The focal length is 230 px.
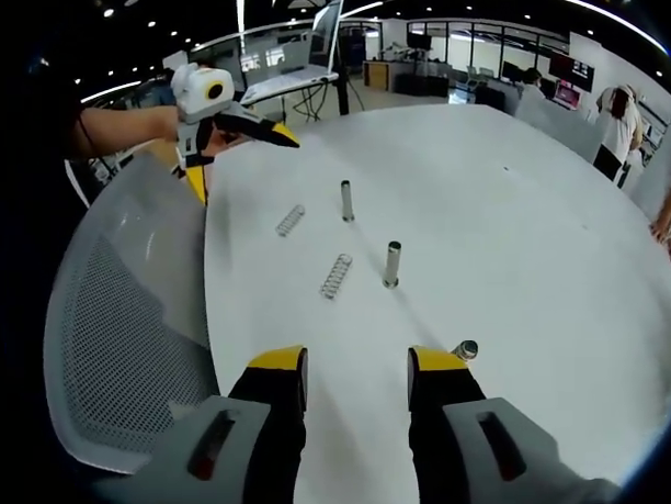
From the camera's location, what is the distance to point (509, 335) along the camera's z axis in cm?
17.4

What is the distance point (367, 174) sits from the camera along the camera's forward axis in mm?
389

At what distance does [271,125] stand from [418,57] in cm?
566.3

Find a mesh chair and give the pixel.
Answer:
(122, 318)

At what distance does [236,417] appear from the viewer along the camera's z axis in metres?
0.053

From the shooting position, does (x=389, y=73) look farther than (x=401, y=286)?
Yes

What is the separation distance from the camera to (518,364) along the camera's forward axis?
0.152m

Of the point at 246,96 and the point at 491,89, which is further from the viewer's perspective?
the point at 491,89

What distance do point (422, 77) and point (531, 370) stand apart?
544.5 centimetres

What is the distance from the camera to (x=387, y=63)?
144.39 inches

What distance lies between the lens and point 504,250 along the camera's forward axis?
24.4cm

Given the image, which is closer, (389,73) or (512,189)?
(512,189)

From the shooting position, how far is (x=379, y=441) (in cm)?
13.6

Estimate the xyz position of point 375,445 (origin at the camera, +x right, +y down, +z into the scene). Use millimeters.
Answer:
(29, 153, 135)

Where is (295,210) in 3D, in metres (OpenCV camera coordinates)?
(-0.059, -0.061, 0.334)

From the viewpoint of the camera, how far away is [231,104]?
0.816 ft

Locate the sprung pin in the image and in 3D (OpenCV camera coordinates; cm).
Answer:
[465, 350], at (8.7, 6.8, 13.0)

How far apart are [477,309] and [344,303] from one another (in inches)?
5.44

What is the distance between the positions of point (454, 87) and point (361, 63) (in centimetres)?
223.7
